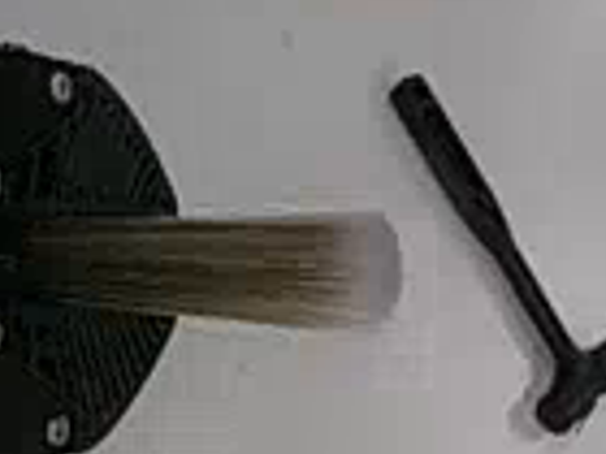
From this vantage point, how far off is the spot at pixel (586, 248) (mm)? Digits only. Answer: 550
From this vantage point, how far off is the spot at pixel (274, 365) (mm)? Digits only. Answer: 429
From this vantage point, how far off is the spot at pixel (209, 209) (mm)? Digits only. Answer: 437
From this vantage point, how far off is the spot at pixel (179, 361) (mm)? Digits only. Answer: 409
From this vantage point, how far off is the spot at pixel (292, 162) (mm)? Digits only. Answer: 467
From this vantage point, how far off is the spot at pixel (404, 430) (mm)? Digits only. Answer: 451
